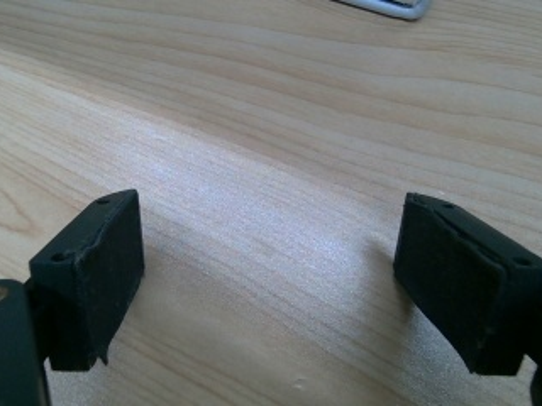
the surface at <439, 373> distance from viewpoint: 0.10 meters.
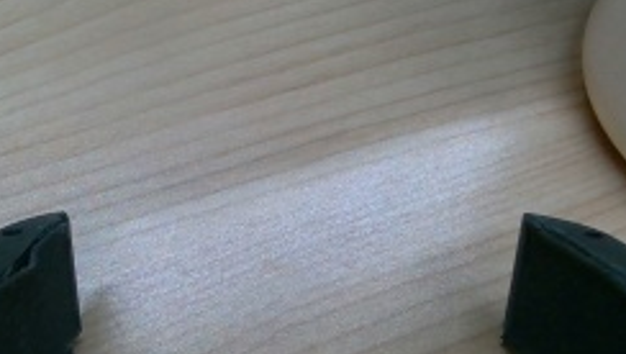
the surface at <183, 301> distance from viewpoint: 0.10 meters.
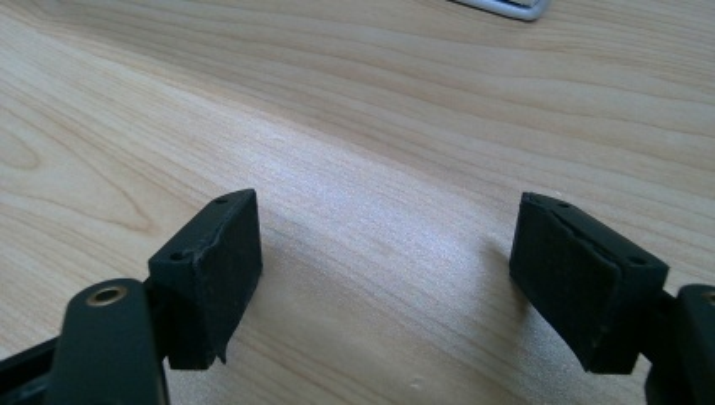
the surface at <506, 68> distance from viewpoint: 0.14 meters.
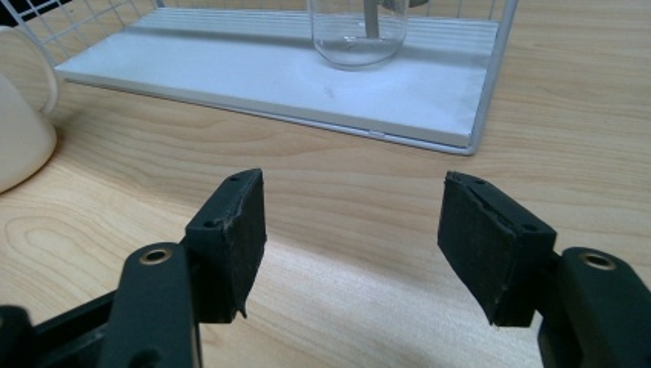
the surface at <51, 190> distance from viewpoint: 0.23 meters.
